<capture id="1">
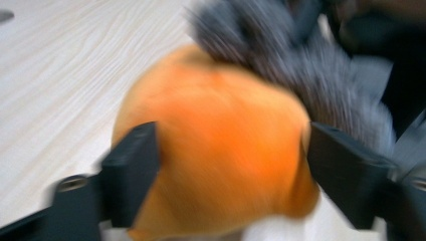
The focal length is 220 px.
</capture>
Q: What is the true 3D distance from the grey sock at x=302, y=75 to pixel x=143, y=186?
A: 9 cm
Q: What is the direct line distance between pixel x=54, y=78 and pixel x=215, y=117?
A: 25 cm
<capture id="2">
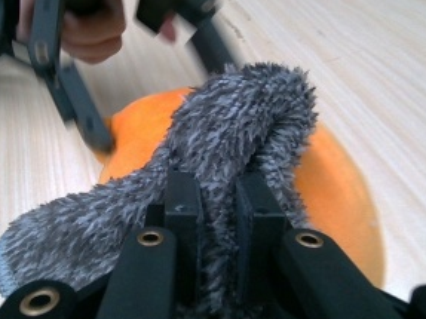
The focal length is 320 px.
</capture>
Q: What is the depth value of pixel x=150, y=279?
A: 5 cm
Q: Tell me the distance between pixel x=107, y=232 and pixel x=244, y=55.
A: 28 cm
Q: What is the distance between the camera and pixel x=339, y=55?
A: 33 cm
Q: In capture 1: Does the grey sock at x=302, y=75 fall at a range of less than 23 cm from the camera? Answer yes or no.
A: yes
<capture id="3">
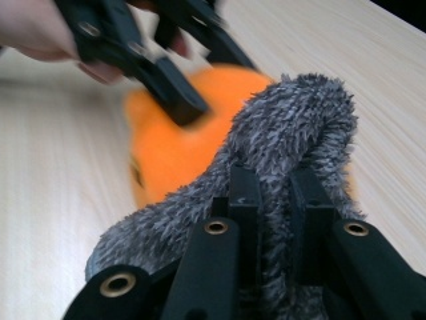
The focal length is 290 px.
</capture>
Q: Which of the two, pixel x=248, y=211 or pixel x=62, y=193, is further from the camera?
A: pixel x=62, y=193
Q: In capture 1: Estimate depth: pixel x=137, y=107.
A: 9 cm
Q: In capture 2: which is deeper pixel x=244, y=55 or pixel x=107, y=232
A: pixel x=244, y=55
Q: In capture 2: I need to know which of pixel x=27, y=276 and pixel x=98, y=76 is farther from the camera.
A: pixel x=98, y=76
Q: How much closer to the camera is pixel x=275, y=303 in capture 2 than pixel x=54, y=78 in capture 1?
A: 17 cm
